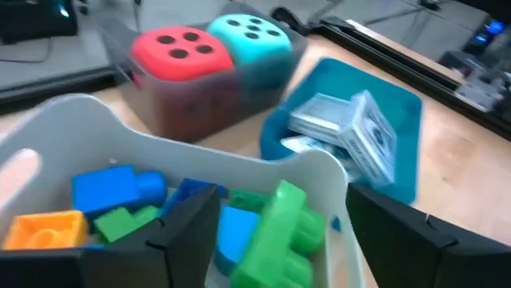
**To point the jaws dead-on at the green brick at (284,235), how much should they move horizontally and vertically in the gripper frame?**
right 0.2in, then down 1.7in

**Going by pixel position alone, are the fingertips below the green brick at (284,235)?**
no

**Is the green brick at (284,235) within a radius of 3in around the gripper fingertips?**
yes

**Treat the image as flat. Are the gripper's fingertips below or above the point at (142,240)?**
above

